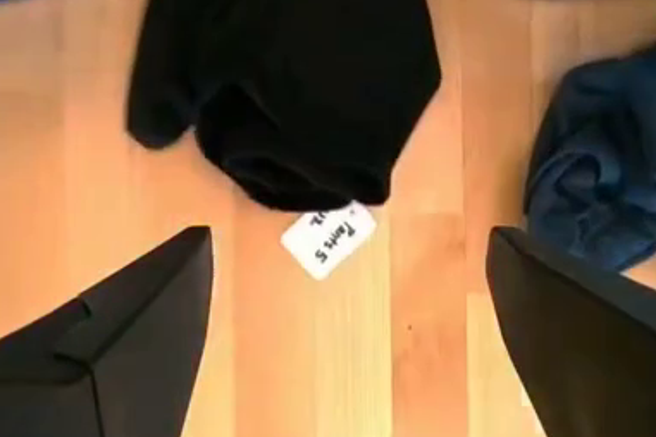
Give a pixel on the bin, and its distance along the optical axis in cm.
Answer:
Not found
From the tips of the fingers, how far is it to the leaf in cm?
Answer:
No leaf visible
